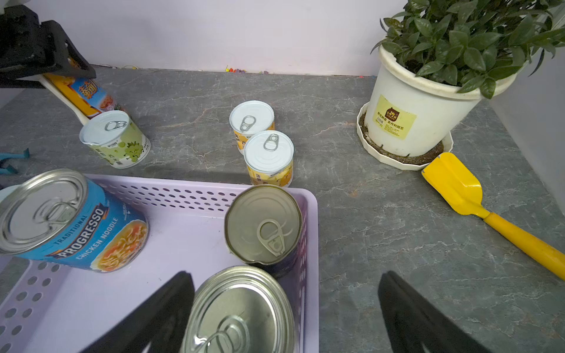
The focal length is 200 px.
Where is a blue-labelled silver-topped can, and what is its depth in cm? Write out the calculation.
Position in the image: (263, 217)
Edges: (229, 208), (298, 242)
Apparent size = √((298 - 229)² + (242 - 208)²) = 77 px
Actual size ≈ 7.4 cm
Depth = focal length · actual size / apparent size = 200 · 7.4 / 77 = 19.2 cm
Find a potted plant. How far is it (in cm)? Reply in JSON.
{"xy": [456, 50], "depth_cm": 20.7}
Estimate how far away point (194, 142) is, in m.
0.39
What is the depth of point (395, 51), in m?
0.27
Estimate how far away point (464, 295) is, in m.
0.24
